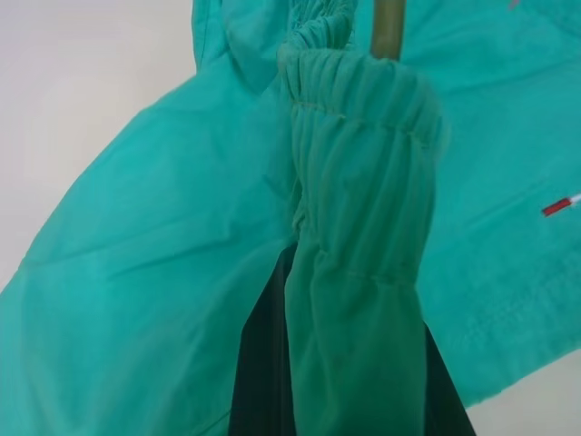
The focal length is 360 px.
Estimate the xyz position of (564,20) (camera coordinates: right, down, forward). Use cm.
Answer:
(12.3, -9.0, 16.0)

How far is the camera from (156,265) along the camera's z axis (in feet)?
0.48

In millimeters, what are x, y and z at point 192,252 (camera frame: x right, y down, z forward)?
(-38, 13, 139)

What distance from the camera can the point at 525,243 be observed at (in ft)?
0.48

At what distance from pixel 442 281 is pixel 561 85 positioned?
0.327 feet

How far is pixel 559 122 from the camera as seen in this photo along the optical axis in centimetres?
14.8

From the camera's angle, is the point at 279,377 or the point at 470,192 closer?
the point at 279,377

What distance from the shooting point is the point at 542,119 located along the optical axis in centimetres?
15.0

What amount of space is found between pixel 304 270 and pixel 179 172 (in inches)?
4.29

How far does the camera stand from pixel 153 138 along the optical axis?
0.540 ft

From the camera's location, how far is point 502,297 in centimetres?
14.4

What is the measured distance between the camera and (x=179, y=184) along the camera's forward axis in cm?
15.4

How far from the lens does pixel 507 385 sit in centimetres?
14.3

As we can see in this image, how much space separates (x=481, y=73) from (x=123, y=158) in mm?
168

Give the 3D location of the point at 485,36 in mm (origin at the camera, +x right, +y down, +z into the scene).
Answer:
(88, -83, 160)

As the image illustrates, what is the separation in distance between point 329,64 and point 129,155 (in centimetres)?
12.7

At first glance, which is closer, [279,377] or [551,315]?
[279,377]

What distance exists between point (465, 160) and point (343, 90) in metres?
0.11

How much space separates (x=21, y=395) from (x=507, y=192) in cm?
22.4

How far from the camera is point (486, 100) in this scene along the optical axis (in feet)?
0.51

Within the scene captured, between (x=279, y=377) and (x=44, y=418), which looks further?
(x=44, y=418)
